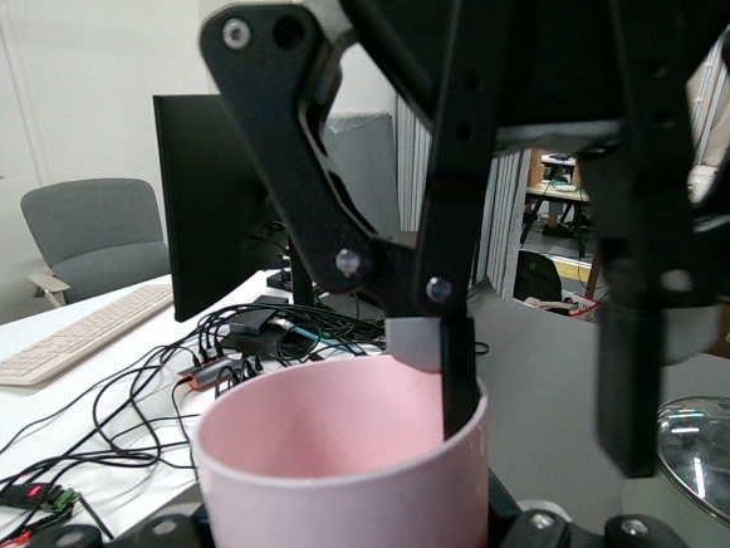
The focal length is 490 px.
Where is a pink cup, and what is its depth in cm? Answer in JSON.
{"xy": [341, 499], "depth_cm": 8.9}
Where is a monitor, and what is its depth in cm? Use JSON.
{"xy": [226, 235], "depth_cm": 81.3}
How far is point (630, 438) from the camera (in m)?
0.132
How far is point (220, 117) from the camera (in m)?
0.738
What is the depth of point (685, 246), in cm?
11.7
